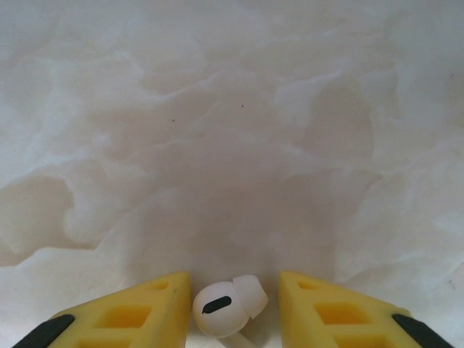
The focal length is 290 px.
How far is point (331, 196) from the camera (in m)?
0.09
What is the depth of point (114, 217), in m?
0.09
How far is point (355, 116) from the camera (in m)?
0.09
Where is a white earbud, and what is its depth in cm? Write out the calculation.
Location: (218, 308)
Endpoints: (195, 297), (256, 316)
Apparent size = sqrt((256 - 195)^2 + (316 - 297)^2) = 64 px
Actual size ≈ 2.0 cm
Distance from the camera = focal length * actual size / apparent size = 290 * 2.0 / 64 = 9.1 cm
